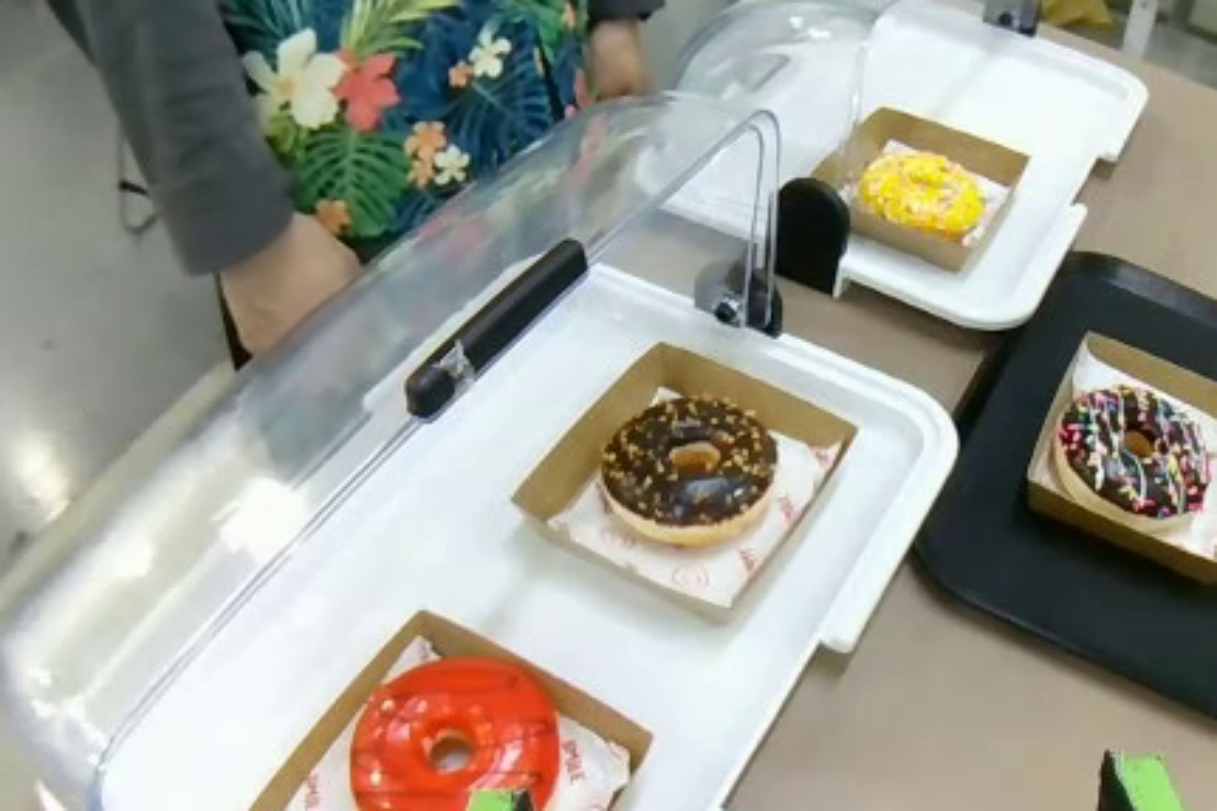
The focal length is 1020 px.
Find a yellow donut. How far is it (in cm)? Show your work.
Pixel: (910, 190)
Endpoints: (861, 174), (984, 207)
Apparent span = sqrt((984 - 861)^2 + (207 - 174)^2) = 127 px
Real span: about 9.3 cm
Distance = focal length * real span / apparent span = 1020 * 9.3 / 127 = 74.7 cm
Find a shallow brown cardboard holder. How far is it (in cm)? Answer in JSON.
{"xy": [1060, 501], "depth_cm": 54.8}
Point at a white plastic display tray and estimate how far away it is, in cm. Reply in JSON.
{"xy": [433, 538], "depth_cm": 52.0}
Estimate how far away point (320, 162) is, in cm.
56.8
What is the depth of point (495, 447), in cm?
56.3
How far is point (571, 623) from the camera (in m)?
0.493
